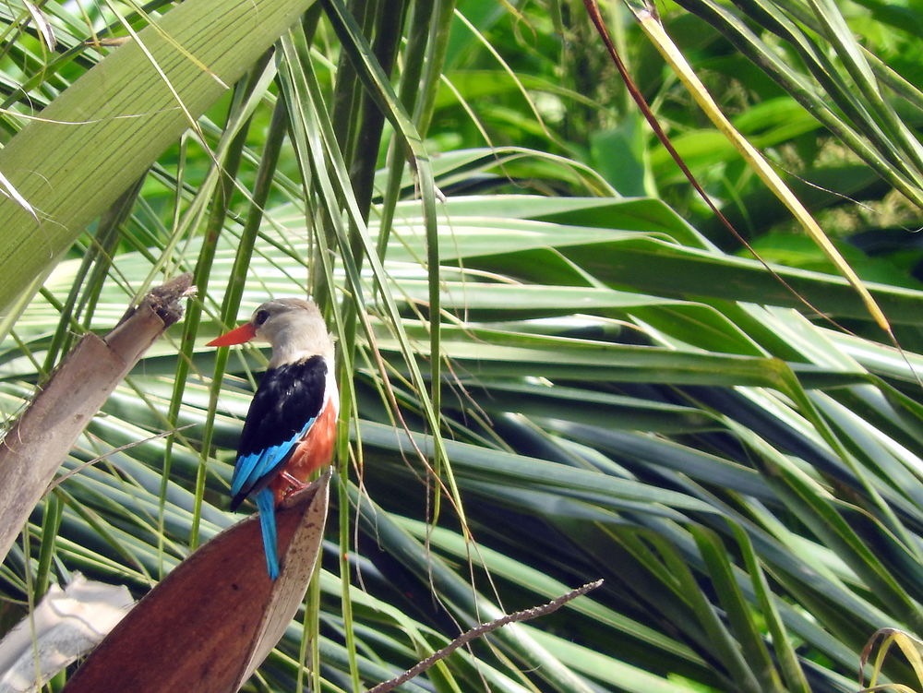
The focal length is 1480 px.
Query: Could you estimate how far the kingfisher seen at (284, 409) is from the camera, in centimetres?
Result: 95.4
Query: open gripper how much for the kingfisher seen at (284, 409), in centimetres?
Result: 5.7
